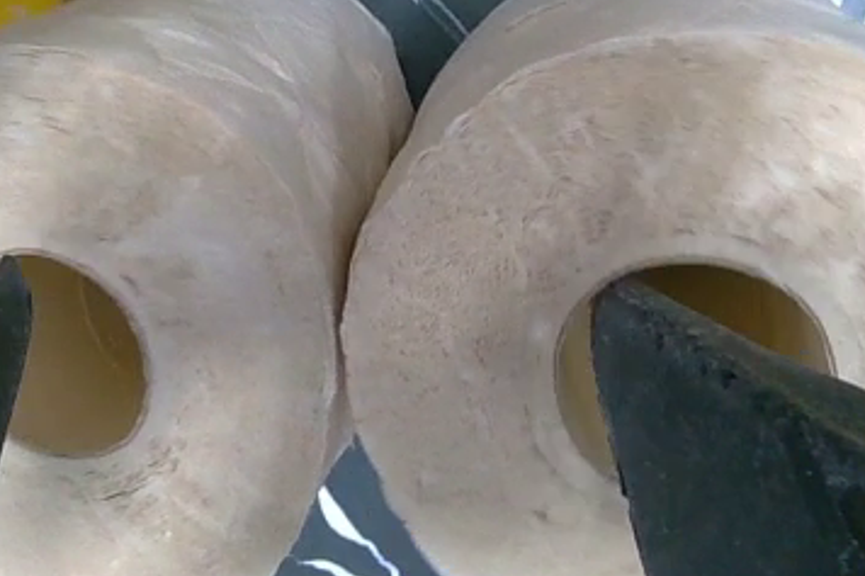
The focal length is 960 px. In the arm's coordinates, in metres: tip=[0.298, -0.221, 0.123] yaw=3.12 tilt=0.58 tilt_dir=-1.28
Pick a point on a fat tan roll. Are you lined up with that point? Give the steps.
Fat tan roll: at (669, 110)
Spot straight below the gripper: (305, 283)
Error right in the picture: about 0.051 m
Error up in the picture: about 0.031 m
Picture right, in the arm's axes = (cos(yaw), sin(yaw)) = (cos(3.12), sin(3.12)) = (-1.000, 0.022)
Picture up, in the arm's axes = (-sin(yaw), cos(yaw)) = (-0.022, -1.000)
Move = error right * picture right + error up * picture up = 0.051 * (-1.000, 0.022) + 0.031 * (-0.022, -1.000) = (-0.052, -0.030) m
Goal = tip + move = (0.298, -0.221) + (-0.052, -0.030) = (0.246, -0.251) m
Distance to move = sqrt((-0.052)^2 + (-0.030)^2) = 0.060 m
Lined up (within 0.02 m)? 0.060 >= 0.02, so no
